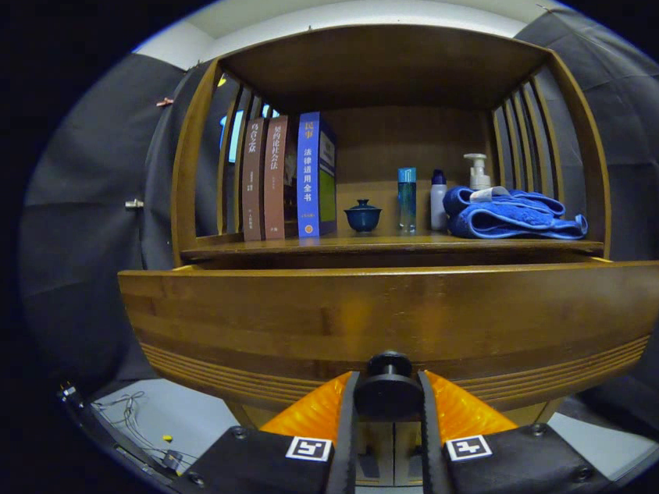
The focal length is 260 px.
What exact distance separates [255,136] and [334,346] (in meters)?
0.44

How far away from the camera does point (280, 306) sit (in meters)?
0.16

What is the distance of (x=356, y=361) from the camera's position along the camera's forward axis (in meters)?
0.15

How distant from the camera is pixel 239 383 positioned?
18.0 cm

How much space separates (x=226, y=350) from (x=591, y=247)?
0.39 meters

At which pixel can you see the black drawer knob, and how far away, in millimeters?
(389, 385), 105 millimeters

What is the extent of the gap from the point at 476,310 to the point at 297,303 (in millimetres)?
110

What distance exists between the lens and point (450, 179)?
53.0 cm

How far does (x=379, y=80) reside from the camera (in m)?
0.42

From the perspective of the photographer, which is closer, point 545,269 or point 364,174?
point 545,269

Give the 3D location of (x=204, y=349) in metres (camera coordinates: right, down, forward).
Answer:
(-0.113, 0.093, 0.185)

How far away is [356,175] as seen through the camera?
0.58 m

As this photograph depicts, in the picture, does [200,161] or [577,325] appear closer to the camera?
[577,325]

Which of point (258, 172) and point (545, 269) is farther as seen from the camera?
point (258, 172)

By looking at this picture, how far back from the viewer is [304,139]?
1.419 ft

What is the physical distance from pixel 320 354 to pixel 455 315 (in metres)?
0.09

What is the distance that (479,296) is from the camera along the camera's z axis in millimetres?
127

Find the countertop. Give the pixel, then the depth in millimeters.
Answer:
(393, 246), 230 millimeters

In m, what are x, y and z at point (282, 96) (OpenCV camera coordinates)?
(-0.136, -0.399, 0.491)
